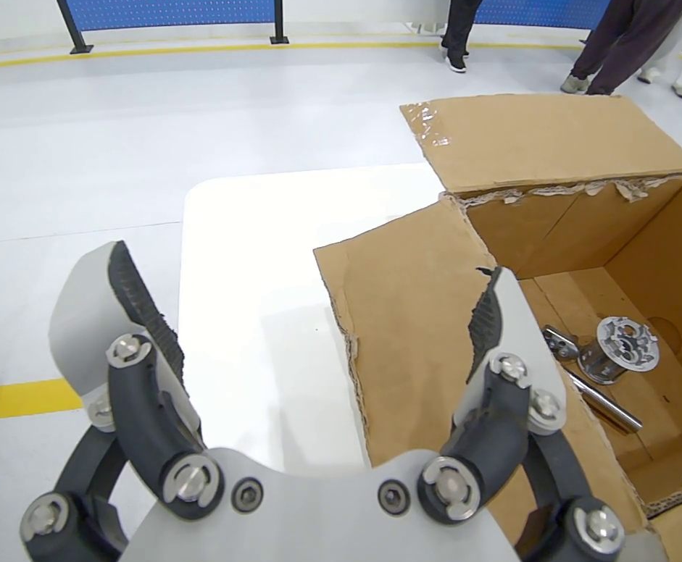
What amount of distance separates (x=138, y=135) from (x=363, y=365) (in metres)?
1.960

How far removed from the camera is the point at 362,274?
0.269m

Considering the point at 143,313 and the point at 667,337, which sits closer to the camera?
the point at 143,313

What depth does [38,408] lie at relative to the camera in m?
0.919

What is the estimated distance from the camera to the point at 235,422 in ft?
1.040

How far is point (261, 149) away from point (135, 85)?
107.0cm

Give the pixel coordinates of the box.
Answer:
(592, 327)

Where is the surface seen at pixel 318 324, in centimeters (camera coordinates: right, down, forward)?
(-2.5, 4.7, 38.3)

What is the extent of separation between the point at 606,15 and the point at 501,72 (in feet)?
2.367

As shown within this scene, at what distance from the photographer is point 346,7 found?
249.3 centimetres

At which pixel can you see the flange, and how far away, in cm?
[620,349], 34.5 cm

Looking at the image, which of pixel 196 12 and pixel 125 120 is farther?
pixel 196 12

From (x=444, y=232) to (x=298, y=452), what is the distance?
0.224 metres

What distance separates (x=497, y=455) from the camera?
7.0 centimetres

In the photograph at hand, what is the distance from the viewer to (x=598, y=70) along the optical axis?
2193 mm

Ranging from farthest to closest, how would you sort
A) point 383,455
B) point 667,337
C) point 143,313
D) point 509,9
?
1. point 509,9
2. point 667,337
3. point 383,455
4. point 143,313

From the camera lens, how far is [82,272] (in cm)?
8.8

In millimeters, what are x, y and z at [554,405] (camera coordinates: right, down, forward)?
(50, 29, 85)

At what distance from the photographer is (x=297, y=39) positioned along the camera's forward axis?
2.558m
